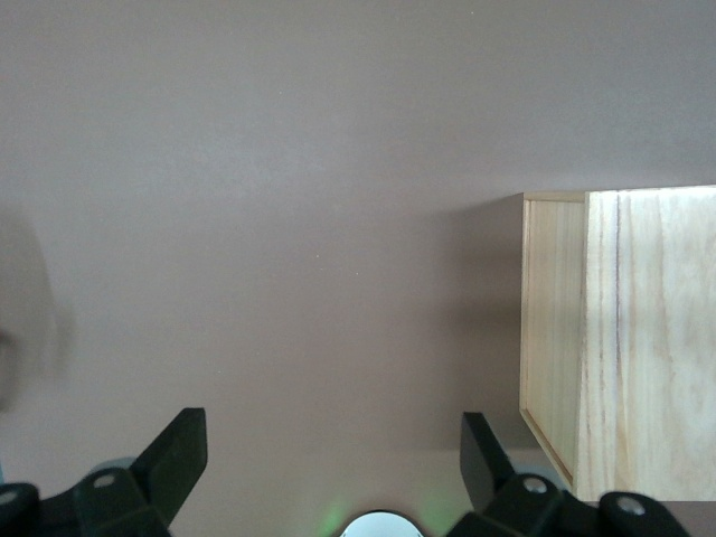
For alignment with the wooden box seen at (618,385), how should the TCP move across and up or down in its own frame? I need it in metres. The gripper should go 0.282 metres to the right and 0.082 metres down.
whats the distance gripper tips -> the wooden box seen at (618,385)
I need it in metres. The gap is 0.410 metres.
